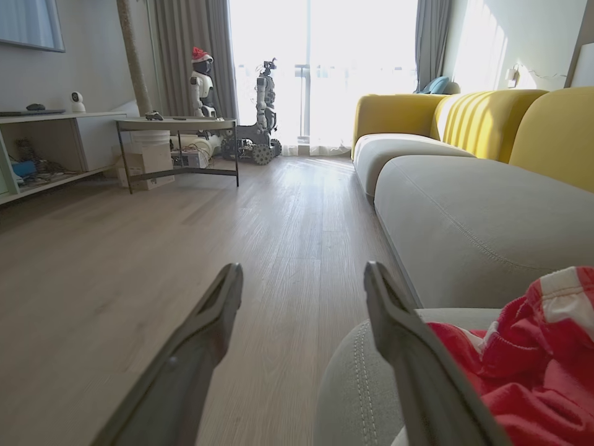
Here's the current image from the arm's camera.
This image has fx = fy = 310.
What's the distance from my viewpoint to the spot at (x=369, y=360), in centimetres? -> Around 32.3cm.
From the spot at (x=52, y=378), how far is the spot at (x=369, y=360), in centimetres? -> Around 78.5cm.
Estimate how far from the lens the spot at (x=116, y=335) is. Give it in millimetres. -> Around 853mm.
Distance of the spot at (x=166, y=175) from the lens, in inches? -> Around 95.2in.
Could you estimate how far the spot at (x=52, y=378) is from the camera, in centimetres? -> Around 71.4cm.
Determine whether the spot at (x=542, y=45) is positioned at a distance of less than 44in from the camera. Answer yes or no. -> No.
